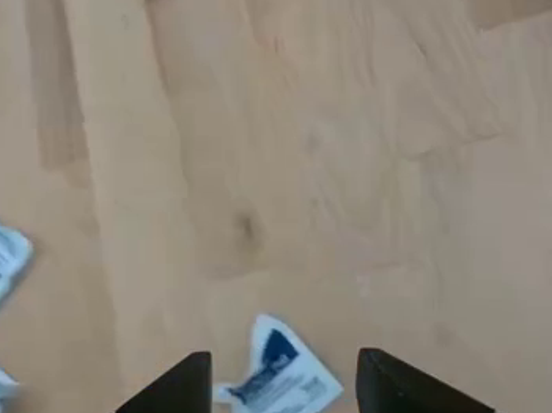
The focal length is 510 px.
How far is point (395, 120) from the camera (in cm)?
21.5
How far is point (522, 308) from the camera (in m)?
0.195
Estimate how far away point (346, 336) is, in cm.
21.0
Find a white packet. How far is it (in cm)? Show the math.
Position in the image: (291, 388)
Endpoints: (232, 409), (308, 348)
Size in the image = √((308 - 232)² + (409 - 348)²) = 97 px
True size ≈ 4.2 cm
Depth = focal length × true size / size in the image = 510 × 4.2 / 97 = 22.1 cm
